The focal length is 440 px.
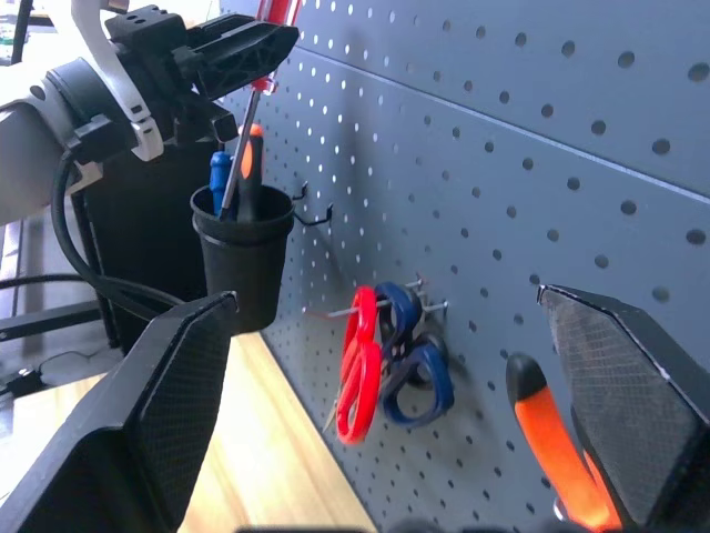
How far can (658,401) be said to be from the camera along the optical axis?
65mm

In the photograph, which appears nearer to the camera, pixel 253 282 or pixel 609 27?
pixel 609 27

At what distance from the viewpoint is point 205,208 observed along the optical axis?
36.3 cm

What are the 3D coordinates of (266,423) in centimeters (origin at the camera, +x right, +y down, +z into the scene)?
(-9.3, 17.9, 49.3)

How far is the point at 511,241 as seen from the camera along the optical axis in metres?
0.21

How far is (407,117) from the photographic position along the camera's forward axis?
25.5 centimetres

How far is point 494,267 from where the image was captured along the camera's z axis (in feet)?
0.73

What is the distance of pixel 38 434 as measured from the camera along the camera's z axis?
46.4cm

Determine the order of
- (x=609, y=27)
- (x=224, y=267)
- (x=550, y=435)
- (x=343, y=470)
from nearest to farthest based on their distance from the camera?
(x=609, y=27) → (x=550, y=435) → (x=224, y=267) → (x=343, y=470)

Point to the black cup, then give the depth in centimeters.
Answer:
(241, 261), 35.1 centimeters

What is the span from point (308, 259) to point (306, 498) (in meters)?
0.23

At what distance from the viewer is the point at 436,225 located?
0.835ft

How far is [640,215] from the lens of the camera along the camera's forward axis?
6.24 inches

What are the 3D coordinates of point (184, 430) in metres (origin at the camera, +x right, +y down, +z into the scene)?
(-0.028, 0.028, 0.074)

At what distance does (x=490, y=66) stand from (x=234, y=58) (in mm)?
135

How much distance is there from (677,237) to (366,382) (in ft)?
0.46

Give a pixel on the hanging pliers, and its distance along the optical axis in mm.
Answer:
[560, 450], 179 mm

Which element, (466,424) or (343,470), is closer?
(466,424)

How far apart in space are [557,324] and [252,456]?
1.413 ft
